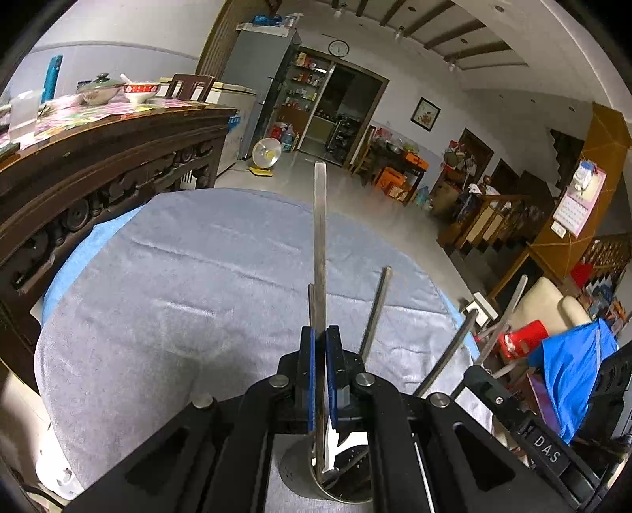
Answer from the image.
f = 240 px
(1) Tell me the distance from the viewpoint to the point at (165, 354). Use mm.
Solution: 243 mm
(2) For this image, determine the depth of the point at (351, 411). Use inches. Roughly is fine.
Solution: 3 in
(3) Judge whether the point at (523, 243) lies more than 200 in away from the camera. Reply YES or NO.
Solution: NO
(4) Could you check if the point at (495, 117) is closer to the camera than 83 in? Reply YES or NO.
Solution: NO
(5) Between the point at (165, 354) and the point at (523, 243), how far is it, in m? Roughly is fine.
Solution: 3.98 m
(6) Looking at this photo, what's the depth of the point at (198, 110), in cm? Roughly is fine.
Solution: 50 cm
